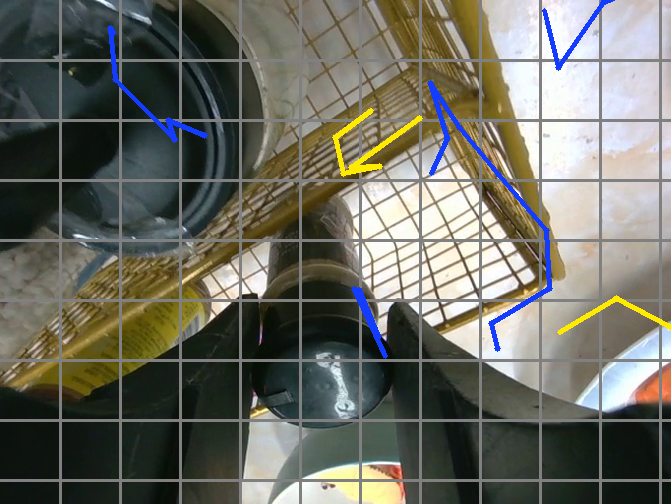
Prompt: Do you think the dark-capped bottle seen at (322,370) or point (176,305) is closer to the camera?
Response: dark-capped bottle seen at (322,370)

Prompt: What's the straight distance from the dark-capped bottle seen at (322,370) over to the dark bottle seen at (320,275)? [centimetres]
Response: 3.1

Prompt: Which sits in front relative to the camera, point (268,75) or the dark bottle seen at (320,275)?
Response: point (268,75)

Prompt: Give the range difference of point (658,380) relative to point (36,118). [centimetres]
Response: 18.9

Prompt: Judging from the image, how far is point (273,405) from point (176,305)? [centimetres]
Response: 10.0

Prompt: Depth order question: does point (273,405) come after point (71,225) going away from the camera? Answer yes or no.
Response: Yes

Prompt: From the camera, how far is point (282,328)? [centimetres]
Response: 12.1

